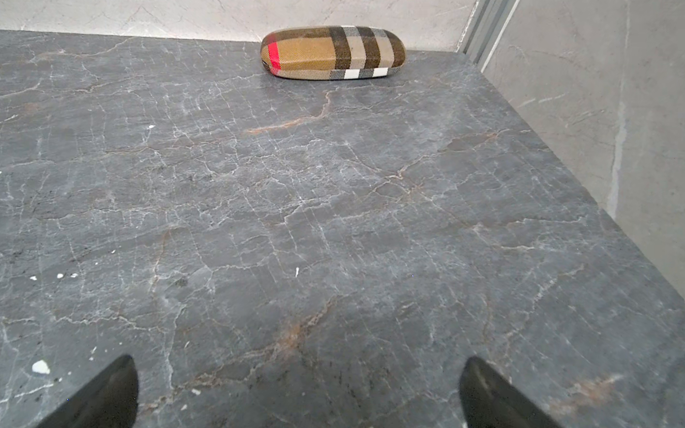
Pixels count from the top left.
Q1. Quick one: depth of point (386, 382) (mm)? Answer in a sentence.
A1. Relative to the camera, point (386, 382) sits at a depth of 180 mm.

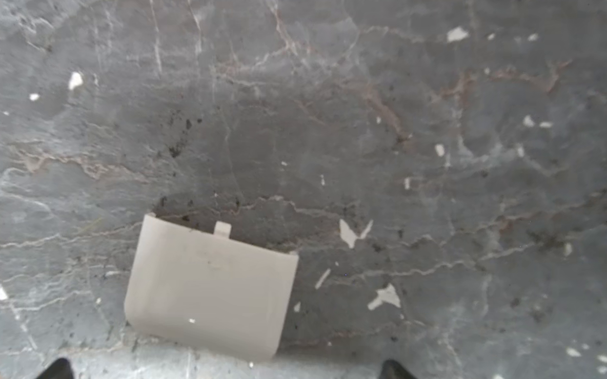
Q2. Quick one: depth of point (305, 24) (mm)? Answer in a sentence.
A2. Relative to the camera, point (305, 24) sits at a depth of 126 mm.

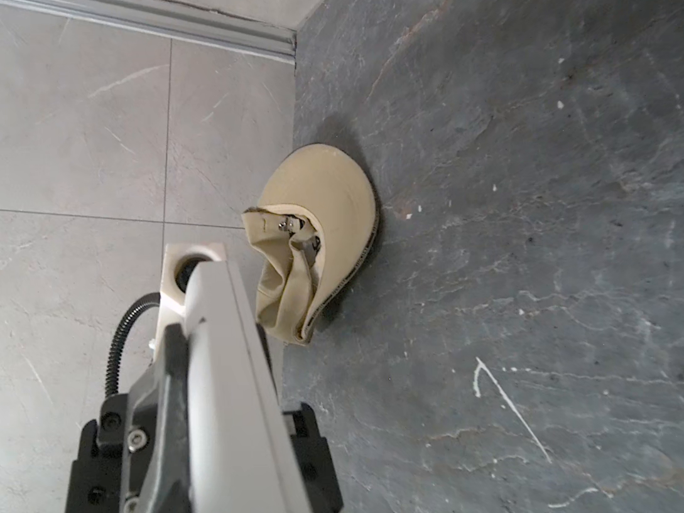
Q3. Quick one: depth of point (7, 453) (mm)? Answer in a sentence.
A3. Relative to the camera, point (7, 453) sits at a depth of 497 mm.

